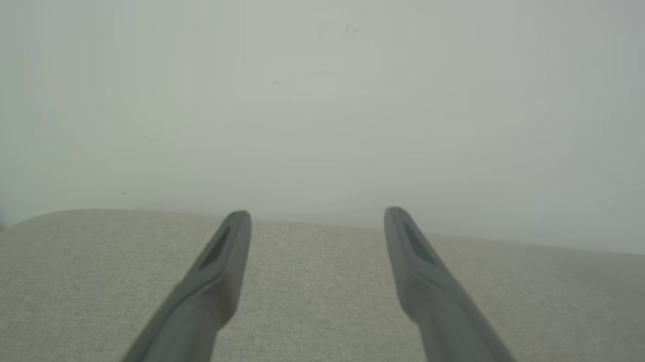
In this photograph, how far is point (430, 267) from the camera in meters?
0.08

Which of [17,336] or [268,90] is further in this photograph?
[268,90]

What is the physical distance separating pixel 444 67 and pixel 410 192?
22.7 centimetres

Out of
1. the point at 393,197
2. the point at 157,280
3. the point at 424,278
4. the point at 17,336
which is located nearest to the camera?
the point at 424,278

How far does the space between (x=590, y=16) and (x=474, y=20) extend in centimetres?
18.9

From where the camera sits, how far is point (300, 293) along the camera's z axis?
33.7 centimetres

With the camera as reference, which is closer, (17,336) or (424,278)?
(424,278)

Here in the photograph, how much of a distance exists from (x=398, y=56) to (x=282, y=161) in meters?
0.26

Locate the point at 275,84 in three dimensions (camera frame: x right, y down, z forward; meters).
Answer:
(-0.077, -0.156, 0.558)

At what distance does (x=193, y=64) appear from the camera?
21.58 inches

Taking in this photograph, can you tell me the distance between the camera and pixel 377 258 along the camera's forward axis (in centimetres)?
40.8

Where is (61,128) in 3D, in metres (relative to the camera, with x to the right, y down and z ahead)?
(-0.454, -0.092, 0.596)

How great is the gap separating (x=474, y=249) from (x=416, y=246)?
1.364 ft

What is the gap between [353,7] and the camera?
0.51 meters

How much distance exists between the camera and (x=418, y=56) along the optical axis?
53.8 centimetres

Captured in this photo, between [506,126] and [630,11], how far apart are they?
25.4cm

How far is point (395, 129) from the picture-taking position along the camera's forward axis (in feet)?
1.93

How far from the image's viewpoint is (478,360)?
2.29 inches

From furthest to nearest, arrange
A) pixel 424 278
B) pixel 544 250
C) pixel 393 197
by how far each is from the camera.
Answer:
1. pixel 393 197
2. pixel 544 250
3. pixel 424 278

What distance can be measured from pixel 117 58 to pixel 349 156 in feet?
1.33

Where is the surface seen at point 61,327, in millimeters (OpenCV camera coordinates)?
(-217, 122, 277)

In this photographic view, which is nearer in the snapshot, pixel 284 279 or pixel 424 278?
pixel 424 278

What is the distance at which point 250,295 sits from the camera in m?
0.33
